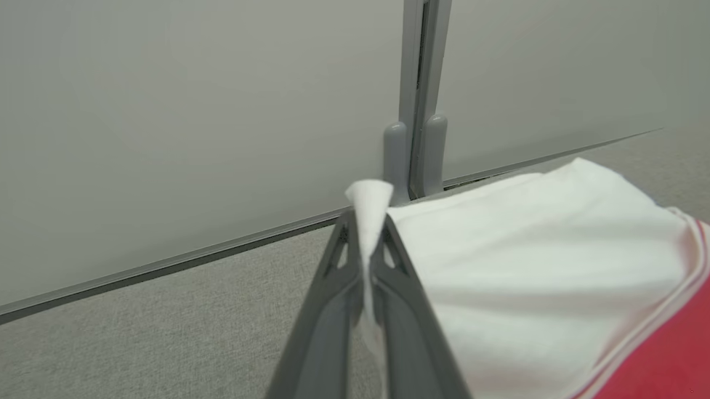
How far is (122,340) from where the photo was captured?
0.673 feet

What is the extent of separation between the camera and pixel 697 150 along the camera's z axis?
1.048ft

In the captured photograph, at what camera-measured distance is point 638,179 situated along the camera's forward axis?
0.289 meters

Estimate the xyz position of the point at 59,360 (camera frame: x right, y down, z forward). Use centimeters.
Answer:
(-16.3, 8.9, 19.8)

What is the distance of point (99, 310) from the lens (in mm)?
223

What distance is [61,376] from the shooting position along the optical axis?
0.191 m

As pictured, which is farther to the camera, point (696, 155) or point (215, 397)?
point (696, 155)

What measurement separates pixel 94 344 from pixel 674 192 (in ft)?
1.395

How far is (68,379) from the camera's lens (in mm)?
189

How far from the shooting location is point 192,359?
0.193 meters

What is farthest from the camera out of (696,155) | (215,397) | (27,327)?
(696,155)

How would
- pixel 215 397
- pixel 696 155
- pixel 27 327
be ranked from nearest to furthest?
pixel 215 397, pixel 27 327, pixel 696 155

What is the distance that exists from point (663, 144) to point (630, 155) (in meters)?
0.049

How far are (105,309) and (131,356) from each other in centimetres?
4.5

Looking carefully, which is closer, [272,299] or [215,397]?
[215,397]

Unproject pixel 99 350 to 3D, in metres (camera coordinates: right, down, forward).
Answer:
(-0.142, 0.084, 0.201)

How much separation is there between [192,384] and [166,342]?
3.3 cm

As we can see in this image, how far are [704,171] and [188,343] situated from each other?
0.428 metres

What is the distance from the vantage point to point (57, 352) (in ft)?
0.665

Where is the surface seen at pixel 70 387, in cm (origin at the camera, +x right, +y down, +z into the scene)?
(-14.8, 9.8, 18.6)

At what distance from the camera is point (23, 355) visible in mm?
203

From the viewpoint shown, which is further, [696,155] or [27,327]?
[696,155]

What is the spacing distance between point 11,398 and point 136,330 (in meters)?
0.065
